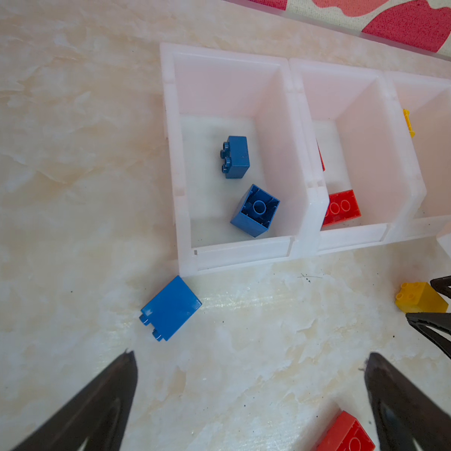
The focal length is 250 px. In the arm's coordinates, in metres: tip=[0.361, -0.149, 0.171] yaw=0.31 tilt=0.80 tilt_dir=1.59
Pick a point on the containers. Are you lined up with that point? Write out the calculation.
Containers: pixel (242, 256)
Where the gripper would land if lowered straight down: (199, 326)
Gap right in the picture ≈ 0.032 m
Gap up in the picture ≈ 0.059 m
Picture right, in the arm's axes = (cos(yaw), sin(yaw)) = (cos(0.31), sin(0.31)) = (0.952, 0.305)
Picture up, in the arm's axes = (-sin(yaw), cos(yaw)) = (-0.305, 0.952)
Move = gap right × picture right + gap up × picture up = 0.032 × (0.952, 0.305) + 0.059 × (-0.305, 0.952) = (0.012, 0.066) m
Target = tip + move = (0.361, -0.149) + (0.012, 0.066) = (0.373, -0.083) m
Distance to move = √(0.012² + 0.066²) = 0.067 m
Lined up (within 0.02 m)? 0.067 ≥ 0.02, so no
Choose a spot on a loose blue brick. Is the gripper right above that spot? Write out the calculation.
Loose blue brick: pixel (171, 308)
Where the gripper would land if lowered straight down: (199, 326)
Gap right in the picture ≈ -0.027 m
Gap up in the picture ≈ 0.016 m
Picture right, in the arm's axes = (cos(yaw), sin(yaw)) = (cos(0.31), sin(0.31)) = (0.952, 0.305)
Picture up, in the arm's axes = (-sin(yaw), cos(yaw)) = (-0.305, 0.952)
Move = gap right × picture right + gap up × picture up = -0.027 × (0.952, 0.305) + 0.016 × (-0.305, 0.952) = (-0.031, 0.007) m
Target = tip + move = (0.361, -0.149) + (-0.031, 0.007) = (0.330, -0.142) m
Distance to move = √((-0.031)² + 0.007²) = 0.032 m
Lined up (within 0.02 m)? 0.032 ≥ 0.02, so no
